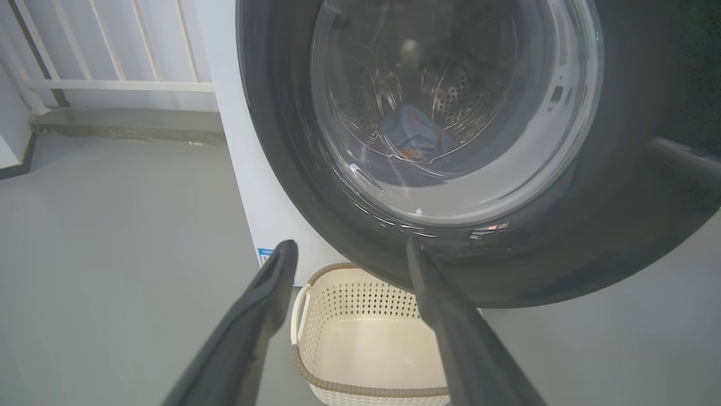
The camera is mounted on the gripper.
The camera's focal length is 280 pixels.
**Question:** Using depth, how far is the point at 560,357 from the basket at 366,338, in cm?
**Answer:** About 36.8 cm apart.

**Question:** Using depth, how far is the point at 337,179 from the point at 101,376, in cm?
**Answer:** About 54.7 cm apart.

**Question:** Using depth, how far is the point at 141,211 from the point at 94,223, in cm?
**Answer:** About 12.1 cm apart.

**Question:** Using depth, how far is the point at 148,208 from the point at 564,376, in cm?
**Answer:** About 110.9 cm apart.

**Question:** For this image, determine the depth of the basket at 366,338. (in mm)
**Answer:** Its depth is about 544 mm.

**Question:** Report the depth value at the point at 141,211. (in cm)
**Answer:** Estimated at 81.7 cm.

